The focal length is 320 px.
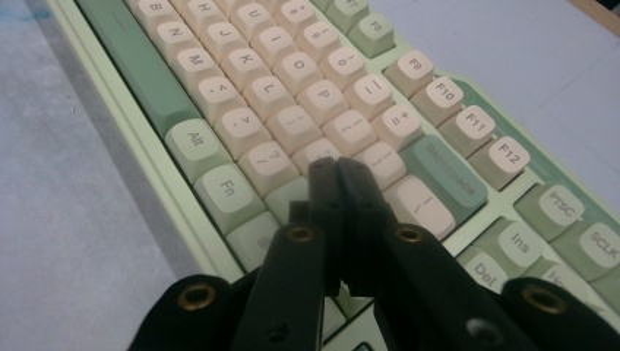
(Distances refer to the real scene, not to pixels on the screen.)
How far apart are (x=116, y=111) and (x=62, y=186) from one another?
0.04 meters

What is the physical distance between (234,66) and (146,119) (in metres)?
0.04

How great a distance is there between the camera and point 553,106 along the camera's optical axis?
0.706 feet

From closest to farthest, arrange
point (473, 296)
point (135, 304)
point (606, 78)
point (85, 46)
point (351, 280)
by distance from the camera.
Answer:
point (473, 296) < point (351, 280) < point (135, 304) < point (85, 46) < point (606, 78)

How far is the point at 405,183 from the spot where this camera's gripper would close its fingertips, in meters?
0.03

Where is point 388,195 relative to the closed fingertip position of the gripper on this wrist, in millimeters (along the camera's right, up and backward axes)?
(22, -1, -10)

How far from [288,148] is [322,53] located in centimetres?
5.2

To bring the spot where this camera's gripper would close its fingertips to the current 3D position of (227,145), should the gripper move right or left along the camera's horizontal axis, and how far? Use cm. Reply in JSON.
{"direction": "left", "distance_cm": 4.1}

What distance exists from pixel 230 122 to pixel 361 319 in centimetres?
8.4

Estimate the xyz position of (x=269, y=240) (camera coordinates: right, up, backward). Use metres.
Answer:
(-0.013, -0.022, -0.106)

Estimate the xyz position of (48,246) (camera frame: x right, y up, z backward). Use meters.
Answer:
(-0.097, -0.027, -0.118)

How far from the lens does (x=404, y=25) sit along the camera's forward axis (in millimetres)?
226

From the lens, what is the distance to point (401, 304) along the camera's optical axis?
0.207 feet

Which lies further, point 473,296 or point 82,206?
point 82,206

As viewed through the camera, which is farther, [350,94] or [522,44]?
[522,44]

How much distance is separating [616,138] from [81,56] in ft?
1.03

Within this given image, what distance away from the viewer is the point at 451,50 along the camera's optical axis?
222 mm

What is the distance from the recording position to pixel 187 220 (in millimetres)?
112

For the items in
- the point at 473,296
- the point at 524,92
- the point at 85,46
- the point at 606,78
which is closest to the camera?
the point at 473,296

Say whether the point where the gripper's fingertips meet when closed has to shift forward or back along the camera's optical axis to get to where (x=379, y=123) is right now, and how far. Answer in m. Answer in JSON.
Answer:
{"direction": "forward", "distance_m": 0.022}

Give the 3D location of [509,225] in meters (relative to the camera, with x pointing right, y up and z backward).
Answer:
(0.075, -0.019, -0.118)

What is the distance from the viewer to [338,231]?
3.04 inches

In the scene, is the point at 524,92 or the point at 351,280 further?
the point at 524,92

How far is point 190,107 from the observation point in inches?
4.97

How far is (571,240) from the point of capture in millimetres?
121

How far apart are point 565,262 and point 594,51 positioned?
9.14 inches

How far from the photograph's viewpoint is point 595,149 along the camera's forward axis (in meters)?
0.20
